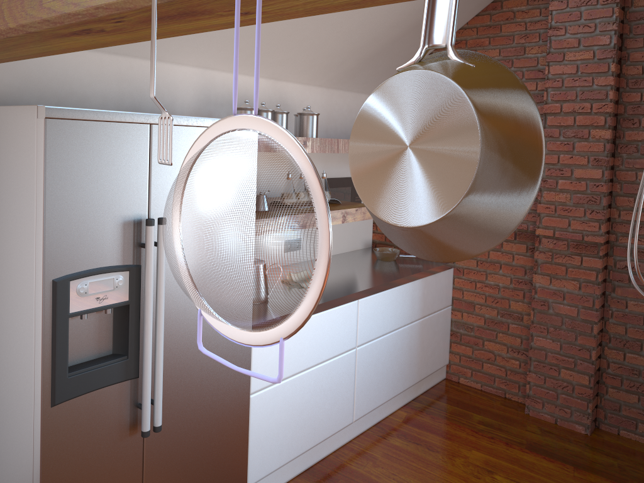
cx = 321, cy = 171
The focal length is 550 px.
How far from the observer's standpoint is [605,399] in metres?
3.38

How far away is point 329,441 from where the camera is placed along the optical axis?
2.99 metres

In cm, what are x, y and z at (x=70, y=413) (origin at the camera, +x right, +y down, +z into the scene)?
(-83, 80, 183)

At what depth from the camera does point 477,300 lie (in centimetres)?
388

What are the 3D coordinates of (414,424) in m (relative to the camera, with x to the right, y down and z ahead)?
(0.56, 1.53, 3.36)

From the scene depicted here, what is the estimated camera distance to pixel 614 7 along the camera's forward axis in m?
3.19

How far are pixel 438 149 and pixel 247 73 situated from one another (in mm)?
2950

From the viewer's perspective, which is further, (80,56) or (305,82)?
(305,82)

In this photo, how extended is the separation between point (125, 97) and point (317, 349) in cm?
159

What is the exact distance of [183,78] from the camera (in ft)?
9.69

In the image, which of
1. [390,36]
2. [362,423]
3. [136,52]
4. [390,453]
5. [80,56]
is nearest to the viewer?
[80,56]

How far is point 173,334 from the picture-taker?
212 centimetres

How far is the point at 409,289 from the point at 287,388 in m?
1.16

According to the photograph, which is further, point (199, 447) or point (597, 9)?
point (597, 9)

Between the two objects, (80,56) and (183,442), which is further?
(80,56)

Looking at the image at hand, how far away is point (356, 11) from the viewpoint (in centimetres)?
318

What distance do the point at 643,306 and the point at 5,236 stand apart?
329 centimetres

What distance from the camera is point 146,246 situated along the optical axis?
1955 millimetres

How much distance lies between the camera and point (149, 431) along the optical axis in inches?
79.0

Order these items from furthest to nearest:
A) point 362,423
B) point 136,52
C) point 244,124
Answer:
1. point 362,423
2. point 136,52
3. point 244,124

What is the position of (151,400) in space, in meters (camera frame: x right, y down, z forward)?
(-0.63, 0.85, 2.05)

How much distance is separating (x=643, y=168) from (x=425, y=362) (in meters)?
1.84

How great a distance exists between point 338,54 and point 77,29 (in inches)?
103
